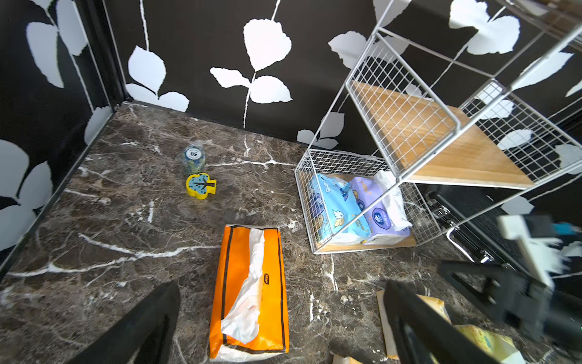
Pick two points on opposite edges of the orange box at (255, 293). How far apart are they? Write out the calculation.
Physical size ~ 9.5 cm
Edges: (215, 293), (286, 293)
Size in pixels = 286 - 215 = 71 px
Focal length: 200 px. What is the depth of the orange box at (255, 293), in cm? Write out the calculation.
Depth = focal length * physical size / size in pixels = 200 * 9.5 / 71 = 26.8 cm
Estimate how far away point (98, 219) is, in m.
0.320
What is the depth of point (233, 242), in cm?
30.0
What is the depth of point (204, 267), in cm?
33.4
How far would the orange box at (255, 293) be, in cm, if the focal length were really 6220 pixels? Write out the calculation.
Depth = focal length * physical size / size in pixels = 6220 * 9.5 / 71 = 832.3 cm
